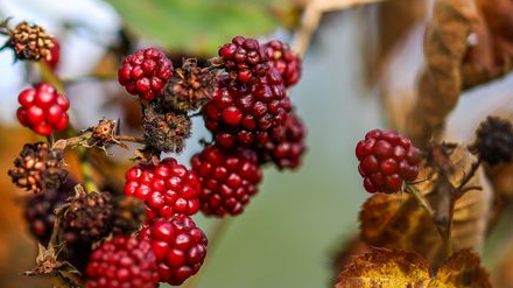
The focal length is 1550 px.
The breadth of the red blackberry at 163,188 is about 13 millimetres.
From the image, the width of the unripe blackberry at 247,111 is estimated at 15 millimetres.
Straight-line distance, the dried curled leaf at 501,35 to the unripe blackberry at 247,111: 66 millimetres.
